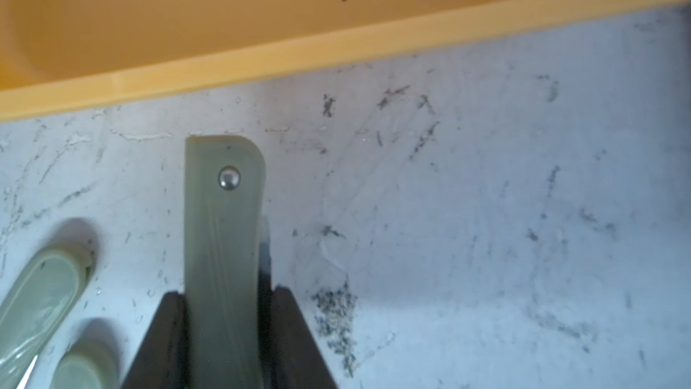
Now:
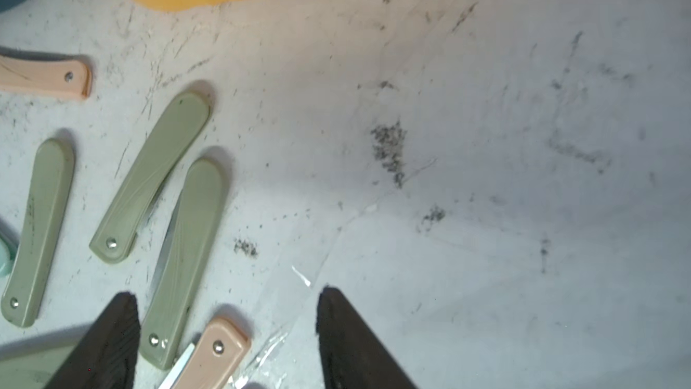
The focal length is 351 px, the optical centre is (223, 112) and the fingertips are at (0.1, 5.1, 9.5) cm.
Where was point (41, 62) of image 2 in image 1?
out of view
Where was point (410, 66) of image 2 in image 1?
[359, 206]
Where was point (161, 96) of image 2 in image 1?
[20, 240]
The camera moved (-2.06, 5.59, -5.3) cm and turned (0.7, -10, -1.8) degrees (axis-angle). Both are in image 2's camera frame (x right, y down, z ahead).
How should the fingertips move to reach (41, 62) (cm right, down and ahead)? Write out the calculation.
Same point in image 1: out of view, so can't triangulate
Estimated depth ≈ 21.8 cm
Right of the camera ≈ -11.3 cm
Down from the camera ≈ -2.9 cm
From the fingertips = (right, down, depth) - fingertips = (-11.3, -2.9, 21.8) - (0.1, 5.1, 9.5) = (-11.4, -8.0, 12.3) cm
Is that point where the fingertips would close? no
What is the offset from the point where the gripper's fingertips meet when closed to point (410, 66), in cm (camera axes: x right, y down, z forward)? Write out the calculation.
Same point in image 1: (359, 206)
Lens distortion: small
Without the rotation = (359, 206) rotated by (-0.7, 10, 1.8) degrees = (433, 225)
Shift in y = 225 - 66 = 159 px
Pixels from centre = 225 - 112 = 113 px
Depth = (focal length × move down - pixels from centre × move ahead) / shift = (351 × 5.59 - 113 × (-5.3)) / 159 = (1962.09 - (-598.9)) / 159 = 2560.99 / 159 = 16.1 cm
Right of the camera ≈ 8.6 cm
Down from the camera ≈ -1.9 cm
From the fingertips = (right, down, depth) - fingertips = (8.6, -1.9, 16.1) - (0.1, 5.1, 9.5) = (8.5, -7.0, 6.6) cm
Is that point where the fingertips would close? no
